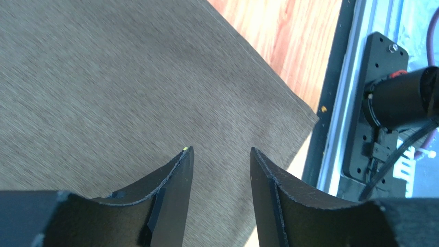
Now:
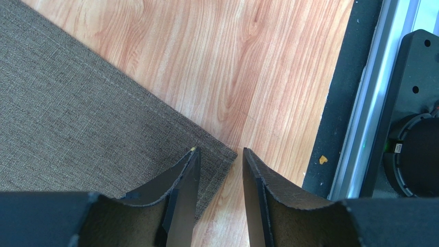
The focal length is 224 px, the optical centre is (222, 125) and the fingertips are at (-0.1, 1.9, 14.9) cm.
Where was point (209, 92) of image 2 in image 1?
[260, 49]
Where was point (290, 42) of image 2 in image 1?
[306, 28]
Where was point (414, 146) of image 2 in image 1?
[380, 94]
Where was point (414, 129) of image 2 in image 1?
[378, 85]
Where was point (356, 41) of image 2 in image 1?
[339, 37]
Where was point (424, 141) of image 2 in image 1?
[385, 89]
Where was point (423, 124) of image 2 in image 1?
[383, 82]
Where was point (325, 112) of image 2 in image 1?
[325, 78]
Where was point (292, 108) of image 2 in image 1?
[307, 68]
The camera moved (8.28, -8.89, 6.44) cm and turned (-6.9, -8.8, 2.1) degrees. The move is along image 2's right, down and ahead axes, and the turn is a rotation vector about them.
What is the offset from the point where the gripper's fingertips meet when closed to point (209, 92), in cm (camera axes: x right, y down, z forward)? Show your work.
In image 1: (260, 49)
Lens distortion: small
With the camera's turn undone = (260, 49) rotated by (6.9, 8.8, -2.1) degrees = (296, 12)
Shift in x = 296 - 209 = 87 px
Pixels from centre = 296 - 222 = 74 px
Depth = (focal length * move right - pixels from centre * move ahead) / shift = (224 * 8.28 - 74 * 6.44) / 87 = (1854.72 - 476.56) / 87 = 1378.16 / 87 = 15.8 cm
Right of the camera = (x - centre x) * depth / focal length = (209 - 222) * 15.8 / 224 = -0.9 cm
Down from the camera = (y - centre y) * depth / focal length = (92 - 125) * 15.8 / 224 = -2.3 cm
Offset = (right, down, depth) - fingertips = (-0.9, -2.3, 15.8) - (-0.1, 1.9, 14.9) = (-0.8, -4.2, 0.9) cm
Would closing now pinch that exact spot? no
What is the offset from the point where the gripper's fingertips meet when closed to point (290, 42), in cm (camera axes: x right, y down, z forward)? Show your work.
In image 1: (306, 28)
Lens distortion: small
With the camera's turn undone = (306, 28) rotated by (6.9, 8.8, -2.1) degrees = (351, -19)
Shift in x = 351 - 290 = 61 px
Pixels from centre = 351 - 222 = 129 px
Depth = (focal length * move right - pixels from centre * move ahead) / shift = (224 * 8.28 - 129 * 6.44) / 61 = (1854.72 - 830.76) / 61 = 1023.96 / 61 = 16.8 cm
Right of the camera = (x - centre x) * depth / focal length = (290 - 222) * 16.8 / 224 = 5.1 cm
Down from the camera = (y - centre y) * depth / focal length = (42 - 125) * 16.8 / 224 = -6.2 cm
Offset = (right, down, depth) - fingertips = (5.1, -6.2, 16.8) - (-0.1, 1.9, 14.9) = (5.2, -8.1, 1.9) cm
Would closing now pinch that exact spot? no
